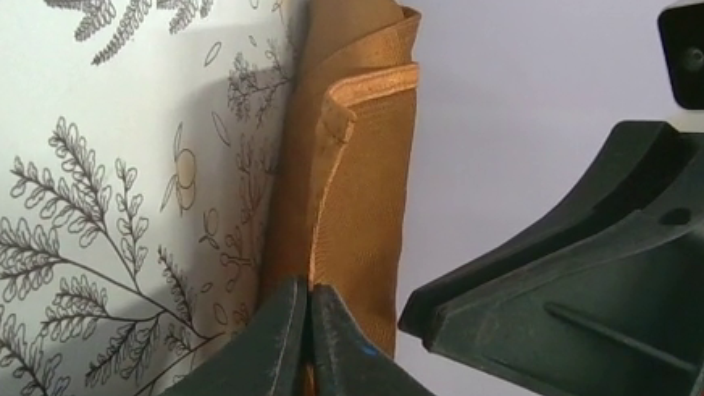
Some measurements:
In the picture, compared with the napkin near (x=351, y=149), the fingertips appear lower.
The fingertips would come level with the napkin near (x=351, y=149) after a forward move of 4.1 centimeters.
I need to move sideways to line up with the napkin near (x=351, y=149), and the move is 1.1 centimeters right.
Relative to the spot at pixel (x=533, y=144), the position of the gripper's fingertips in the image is lower.
